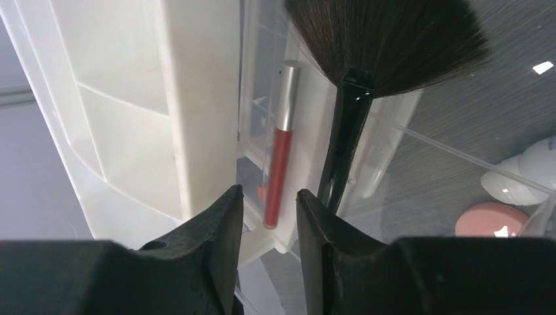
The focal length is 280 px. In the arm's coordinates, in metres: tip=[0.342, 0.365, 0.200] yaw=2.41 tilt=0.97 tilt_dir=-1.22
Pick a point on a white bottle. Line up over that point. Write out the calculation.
White bottle: pixel (532, 165)
Going straight down, the gripper lands at: (435, 122)
Error right in the image ~ 0.076 m
Error up in the image ~ 0.000 m
Image right, in the arm's axes = (cos(yaw), sin(yaw)) = (cos(2.41), sin(2.41)) = (-0.744, 0.668)
Image up, in the arm's axes = (-sin(yaw), cos(yaw)) = (-0.668, -0.744)
Move = error right * image right + error up * image up = 0.076 * (-0.744, 0.668) + 0.000 * (-0.668, -0.744) = (-0.057, 0.051) m
Target = tip + move = (0.342, 0.365) + (-0.057, 0.051) = (0.285, 0.416) m
Distance to move = sqrt((-0.057)**2 + 0.051**2) = 0.076 m
Lined up already (within 0.02 m)? 0.076 >= 0.02, so no
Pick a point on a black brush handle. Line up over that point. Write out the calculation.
Black brush handle: pixel (354, 96)
Going straight down, the gripper lands at: (435, 122)
Error right in the image ~ 0.019 m (measured parallel to the ground, though from here the point appears left of the landing spot)
Error up in the image ~ 0.051 m
Image right, in the arm's axes = (cos(yaw), sin(yaw)) = (cos(2.41), sin(2.41)) = (-0.744, 0.668)
Image up, in the arm's axes = (-sin(yaw), cos(yaw)) = (-0.668, -0.744)
Move = error right * image right + error up * image up = 0.019 * (-0.744, 0.668) + 0.051 * (-0.668, -0.744) = (-0.048, -0.025) m
Target = tip + move = (0.342, 0.365) + (-0.048, -0.025) = (0.294, 0.340) m
Distance to move = sqrt((-0.048)**2 + (-0.025)**2) = 0.054 m
Lined up already (within 0.02 m)? 0.054 >= 0.02, so no
